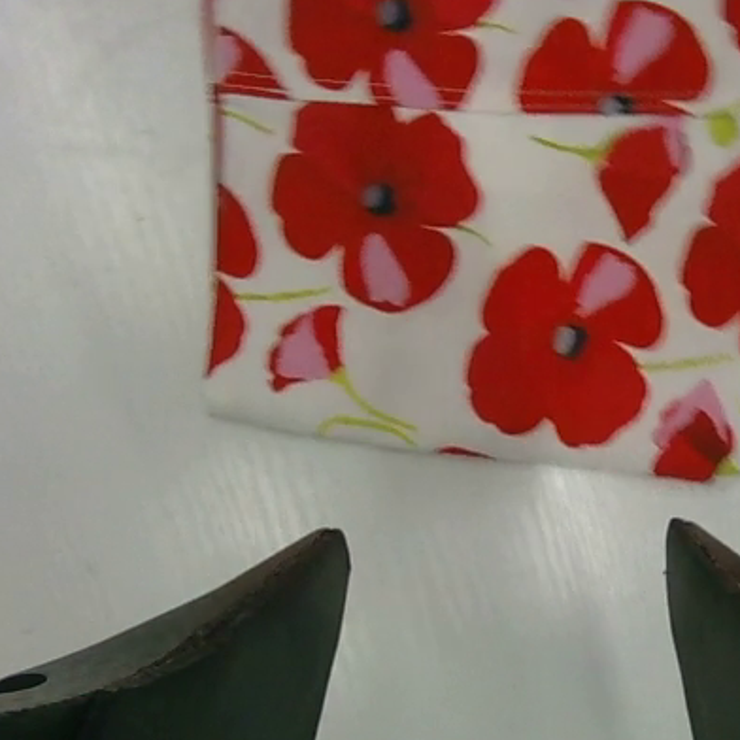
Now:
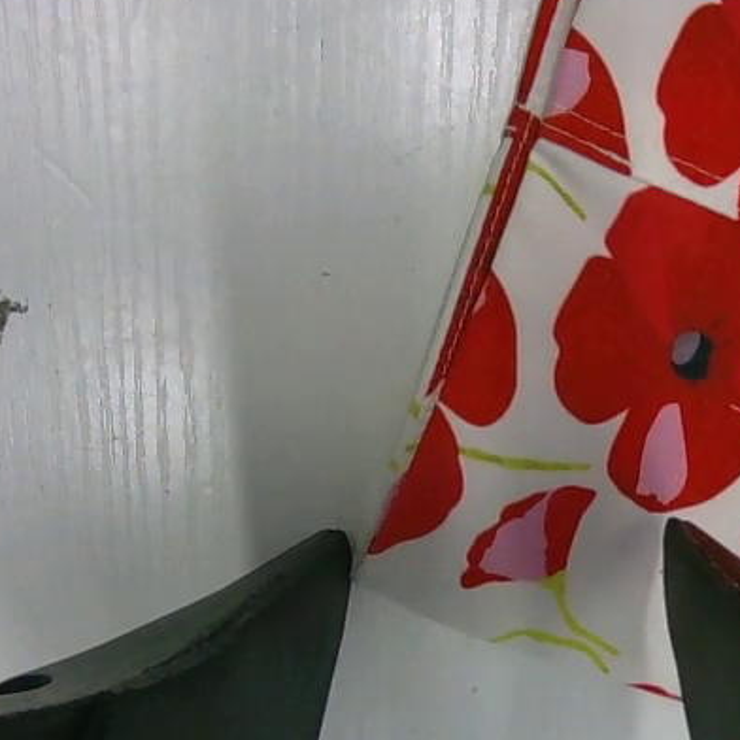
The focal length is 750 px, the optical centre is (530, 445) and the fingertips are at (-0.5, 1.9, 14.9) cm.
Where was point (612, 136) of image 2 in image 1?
[268, 79]
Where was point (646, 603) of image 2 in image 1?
[420, 383]
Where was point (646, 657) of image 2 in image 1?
[440, 427]
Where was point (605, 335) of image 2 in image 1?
[310, 201]
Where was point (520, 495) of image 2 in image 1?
[289, 317]
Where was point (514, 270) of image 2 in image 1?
[233, 179]
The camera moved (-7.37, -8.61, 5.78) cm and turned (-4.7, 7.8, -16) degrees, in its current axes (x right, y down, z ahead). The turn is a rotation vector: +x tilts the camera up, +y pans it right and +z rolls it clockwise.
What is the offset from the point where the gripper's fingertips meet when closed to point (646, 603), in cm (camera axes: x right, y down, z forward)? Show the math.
Same point in image 1: (420, 383)
Lens distortion: small
With the camera's turn undone = (420, 383) rotated by (4.7, -7.8, 16) degrees = (344, 275)
Shift in y = 275 - 603 = -328 px
Pixels from centre = 275 - 445 = -170 px
Depth = (focal length * move down - pixels from centre * move ahead) / shift = (750 * (-8.61) - (-170) * 5.78) / (-328) = (-6457.5 - (-982.6)) / (-328) = -5474.9 / (-328) = 16.7 cm
Right of the camera = (x - centre x) * depth / focal length = (646 - 530) * 16.7 / 750 = 2.6 cm
Down from the camera = (y - centre y) * depth / focal length = (603 - 445) * 16.7 / 750 = 3.5 cm
Offset = (right, down, depth) - fingertips = (2.6, 3.5, 16.7) - (-0.5, 1.9, 14.9) = (3.1, 1.6, 1.8) cm
Is that point where the fingertips would close? no
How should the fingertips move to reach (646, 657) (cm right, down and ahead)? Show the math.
Same point in image 1: (440, 427)
Lens distortion: small
With the camera's turn undone = (440, 427) rotated by (4.7, -7.8, 16) degrees = (352, 325)
Shift in y = 325 - 657 = -332 px
Pixels from centre = 325 - 445 = -120 px
Depth = (focal length * move down - pixels from centre * move ahead) / shift = (750 * (-8.61) - (-120) * 5.78) / (-332) = (-6457.5 - (-693.6)) / (-332) = -5763.9 / (-332) = 17.4 cm
Right of the camera = (x - centre x) * depth / focal length = (646 - 530) * 17.4 / 750 = 2.7 cm
Down from the camera = (y - centre y) * depth / focal length = (657 - 445) * 17.4 / 750 = 4.9 cm
Offset = (right, down, depth) - fingertips = (2.7, 4.9, 17.4) - (-0.5, 1.9, 14.9) = (3.2, 3.0, 2.5) cm
Is that point where the fingertips would close? no
